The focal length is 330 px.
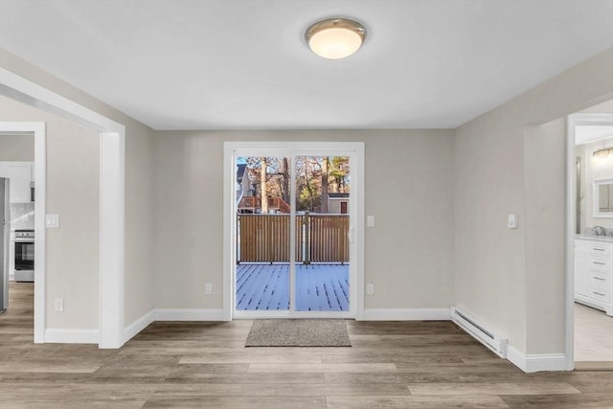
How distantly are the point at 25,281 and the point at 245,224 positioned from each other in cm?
434

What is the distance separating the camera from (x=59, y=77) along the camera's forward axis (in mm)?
2350

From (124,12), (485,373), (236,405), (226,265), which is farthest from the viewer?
(226,265)

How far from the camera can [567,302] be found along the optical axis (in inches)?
106

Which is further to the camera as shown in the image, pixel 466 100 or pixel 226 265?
pixel 226 265

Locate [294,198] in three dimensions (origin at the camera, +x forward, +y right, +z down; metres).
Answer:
(4.09, -0.15, -0.07)

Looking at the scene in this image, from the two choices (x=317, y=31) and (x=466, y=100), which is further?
(x=466, y=100)

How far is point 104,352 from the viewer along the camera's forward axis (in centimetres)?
307

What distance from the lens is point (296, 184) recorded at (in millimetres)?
4109

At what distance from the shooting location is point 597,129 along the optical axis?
4164 mm

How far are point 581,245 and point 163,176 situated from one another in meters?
5.61

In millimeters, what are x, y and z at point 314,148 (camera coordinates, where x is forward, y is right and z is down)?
(3986, 99, -673)

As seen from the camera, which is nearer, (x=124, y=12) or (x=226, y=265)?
(x=124, y=12)

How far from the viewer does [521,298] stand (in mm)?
2750

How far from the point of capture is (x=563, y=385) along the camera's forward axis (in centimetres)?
250

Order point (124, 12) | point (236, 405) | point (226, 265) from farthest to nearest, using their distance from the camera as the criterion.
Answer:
point (226, 265) → point (236, 405) → point (124, 12)

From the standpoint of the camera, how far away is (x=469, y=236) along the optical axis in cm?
363

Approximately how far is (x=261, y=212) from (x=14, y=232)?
4.55 meters

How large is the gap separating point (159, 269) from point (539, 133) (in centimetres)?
412

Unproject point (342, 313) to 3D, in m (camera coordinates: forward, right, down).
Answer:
(4.04, 0.44, 1.34)

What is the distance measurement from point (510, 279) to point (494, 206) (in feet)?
2.26

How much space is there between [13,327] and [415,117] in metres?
4.95

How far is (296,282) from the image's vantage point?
13.6 feet
